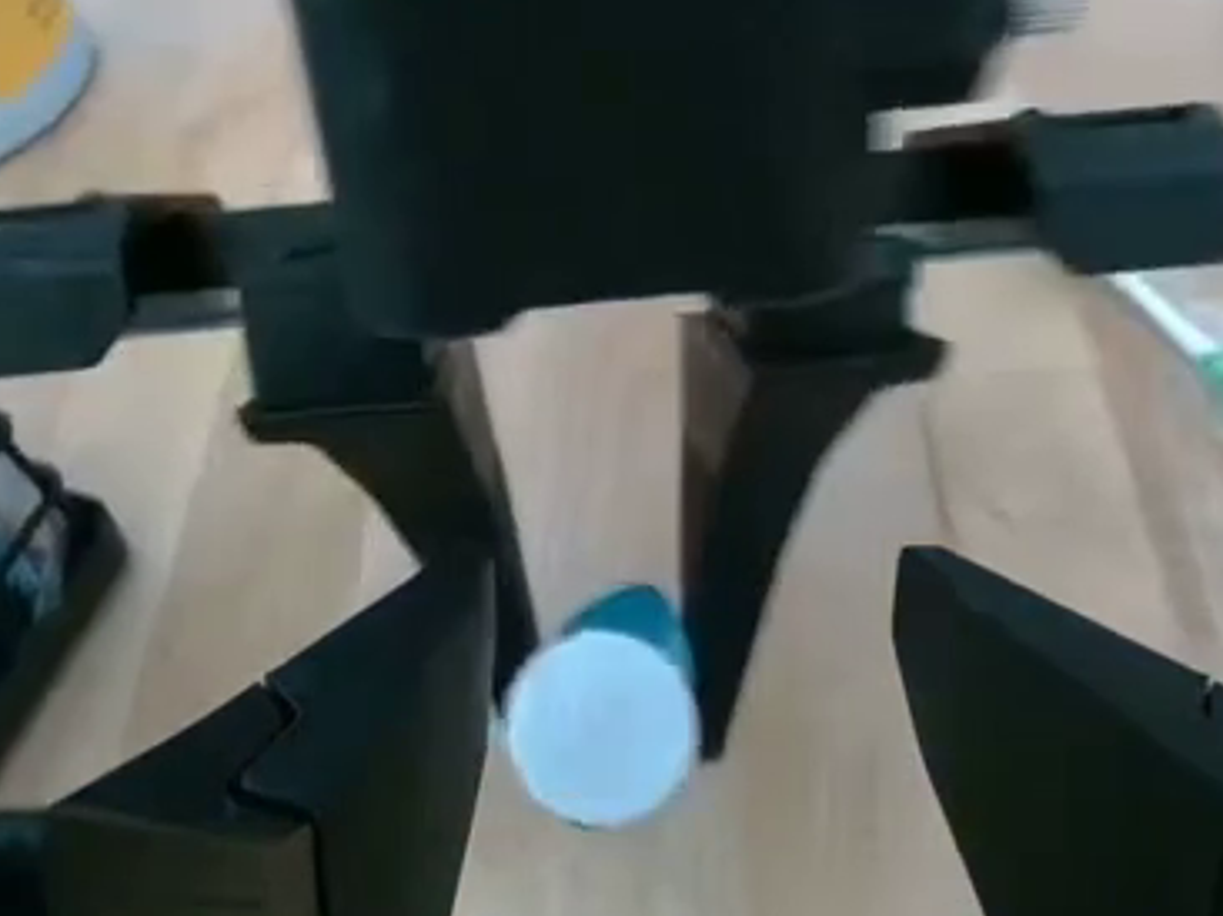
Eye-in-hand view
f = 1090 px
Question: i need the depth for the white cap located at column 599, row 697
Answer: 12.7 centimetres, roughly.

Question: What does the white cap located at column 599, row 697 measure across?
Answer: I'd put it at 2.2 centimetres.

